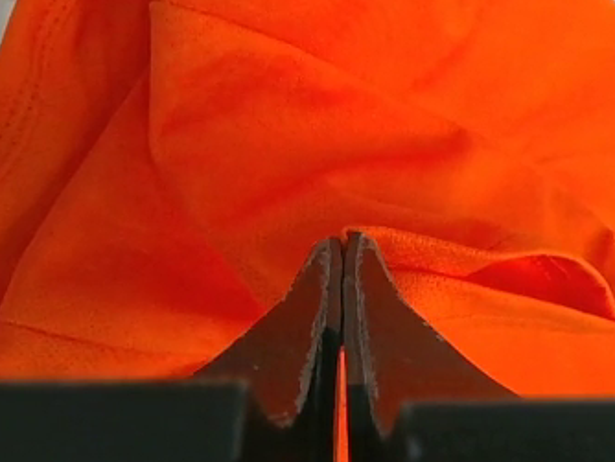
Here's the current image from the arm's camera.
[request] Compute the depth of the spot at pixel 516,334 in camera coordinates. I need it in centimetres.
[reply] The camera sees the spot at pixel 516,334 at a depth of 28.5 centimetres.
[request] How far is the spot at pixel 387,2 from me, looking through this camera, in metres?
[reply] Looking through the camera, the spot at pixel 387,2 is about 0.229 metres away.
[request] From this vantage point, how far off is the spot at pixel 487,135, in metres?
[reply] The z-distance from the camera to the spot at pixel 487,135 is 0.264 metres.
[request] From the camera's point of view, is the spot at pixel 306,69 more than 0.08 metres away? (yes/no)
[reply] Yes
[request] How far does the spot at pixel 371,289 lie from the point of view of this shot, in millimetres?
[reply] The camera sees the spot at pixel 371,289 at a depth of 114 millimetres.
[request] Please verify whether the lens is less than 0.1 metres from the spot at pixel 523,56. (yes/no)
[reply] No
